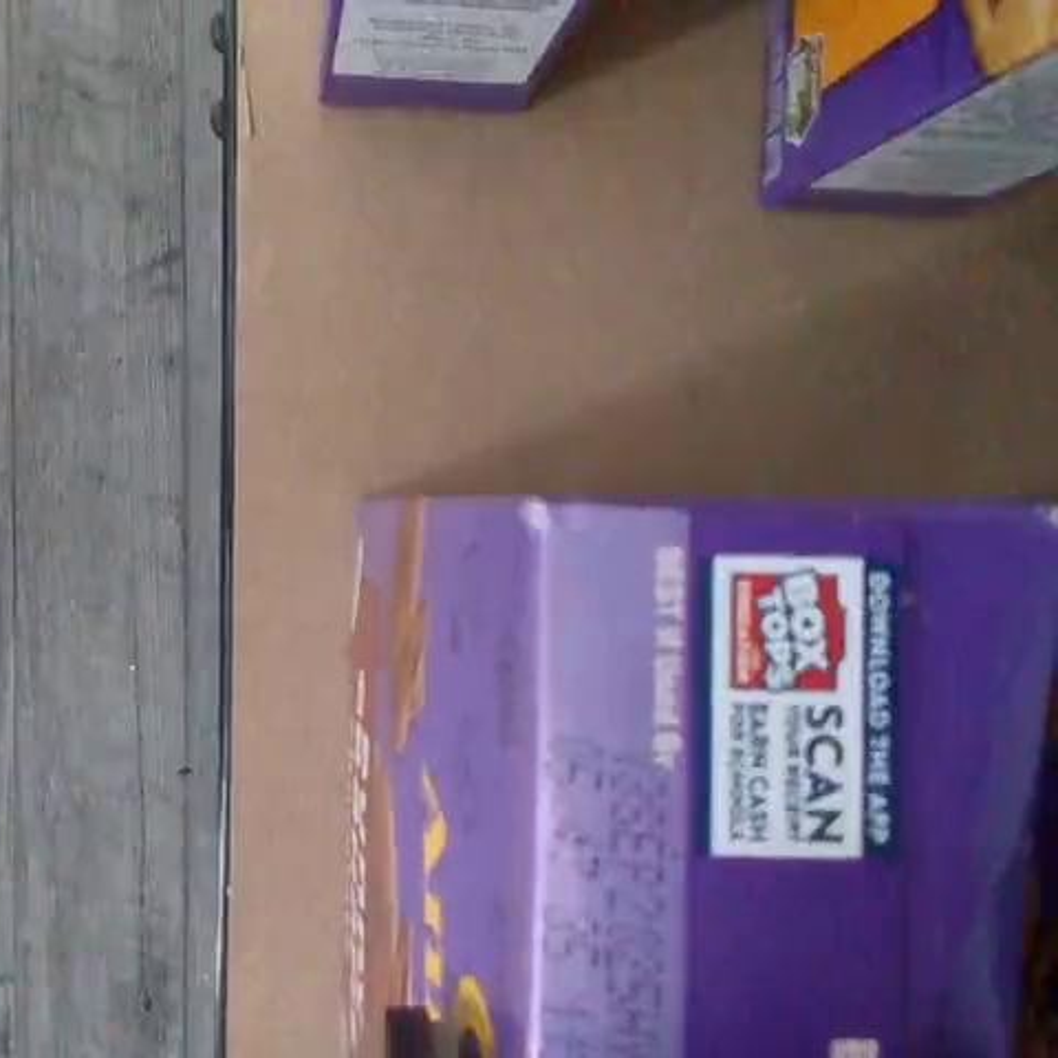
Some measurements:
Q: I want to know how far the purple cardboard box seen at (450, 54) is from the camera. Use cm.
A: approximately 26.8 cm
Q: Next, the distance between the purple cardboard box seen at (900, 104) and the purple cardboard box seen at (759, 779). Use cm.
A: approximately 18.2 cm
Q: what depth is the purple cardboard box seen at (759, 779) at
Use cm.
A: approximately 10.9 cm
